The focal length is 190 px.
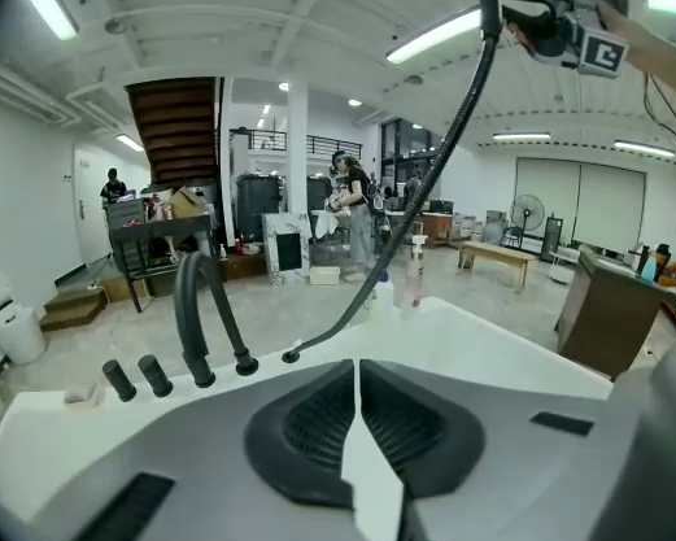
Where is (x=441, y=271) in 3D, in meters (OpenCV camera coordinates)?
(1.483, 0.020, 2.573)

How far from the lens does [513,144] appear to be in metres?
3.408

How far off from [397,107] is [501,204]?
382.3 cm

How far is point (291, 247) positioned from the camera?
2113 mm

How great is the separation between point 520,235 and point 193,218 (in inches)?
231.72

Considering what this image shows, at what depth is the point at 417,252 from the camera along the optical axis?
54.4 centimetres

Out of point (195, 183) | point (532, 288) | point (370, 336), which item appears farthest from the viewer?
point (195, 183)

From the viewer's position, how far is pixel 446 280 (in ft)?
7.471

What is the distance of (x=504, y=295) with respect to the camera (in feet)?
6.023

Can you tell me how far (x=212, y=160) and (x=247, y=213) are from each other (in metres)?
1.821

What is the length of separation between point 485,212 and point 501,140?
1980 millimetres

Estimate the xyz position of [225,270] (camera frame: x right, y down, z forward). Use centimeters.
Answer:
(-137.1, 0.1, 221.3)

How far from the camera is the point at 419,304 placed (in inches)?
22.69

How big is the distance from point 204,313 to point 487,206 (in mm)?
6465

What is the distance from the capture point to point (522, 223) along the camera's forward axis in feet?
10.294

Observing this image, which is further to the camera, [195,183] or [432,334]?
[195,183]

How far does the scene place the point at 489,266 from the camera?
279.0cm

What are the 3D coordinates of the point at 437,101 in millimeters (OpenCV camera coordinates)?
(1679, -2936, 2486)

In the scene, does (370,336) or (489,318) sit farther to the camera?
(489,318)

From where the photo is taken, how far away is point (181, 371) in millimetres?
965

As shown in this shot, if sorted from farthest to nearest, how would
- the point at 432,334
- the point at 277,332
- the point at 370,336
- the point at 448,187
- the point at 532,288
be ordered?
the point at 448,187
the point at 532,288
the point at 277,332
the point at 432,334
the point at 370,336

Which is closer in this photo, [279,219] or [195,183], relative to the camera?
[279,219]

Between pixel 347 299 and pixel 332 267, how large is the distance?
1.724 feet
